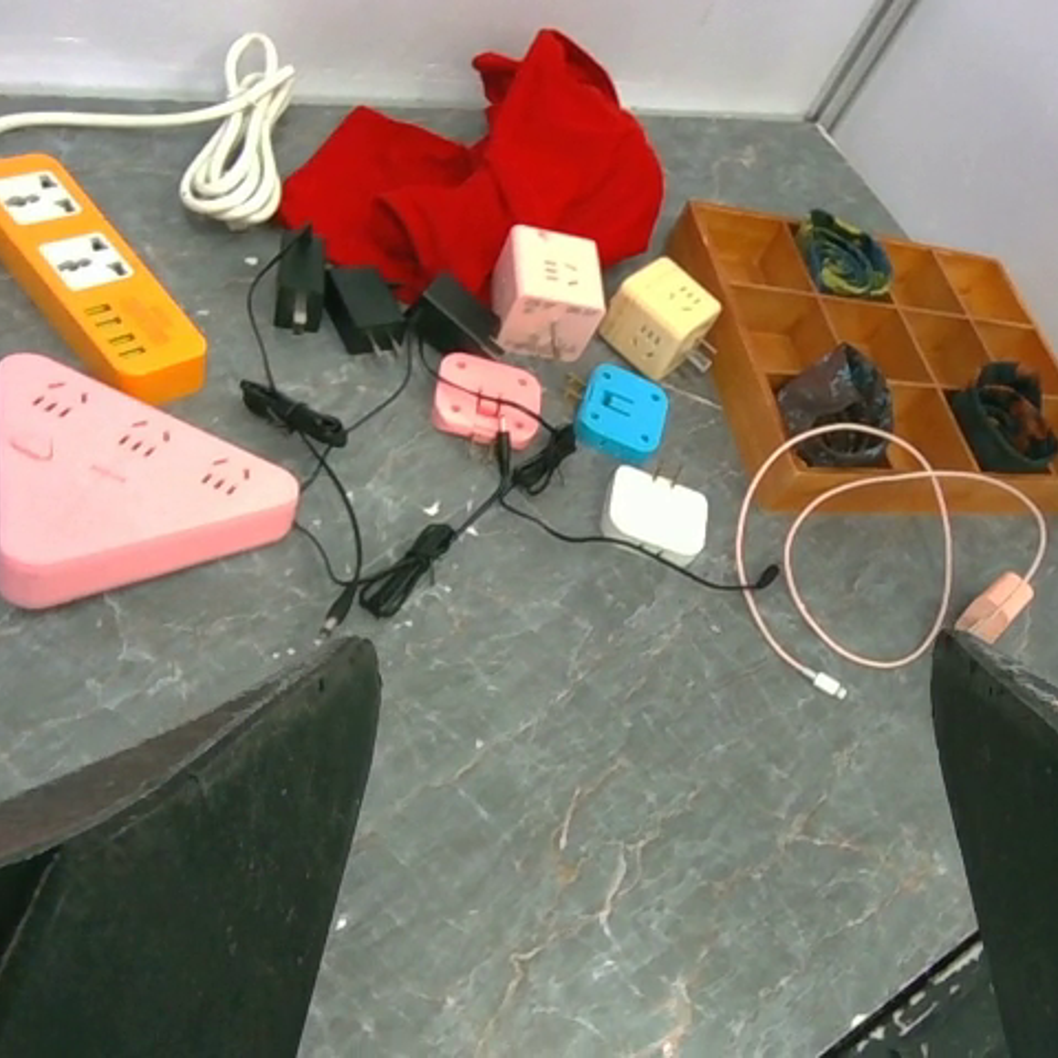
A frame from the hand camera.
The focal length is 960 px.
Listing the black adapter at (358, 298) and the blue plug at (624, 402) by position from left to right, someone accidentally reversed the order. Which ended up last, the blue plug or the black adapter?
the black adapter
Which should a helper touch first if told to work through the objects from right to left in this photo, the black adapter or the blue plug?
the blue plug
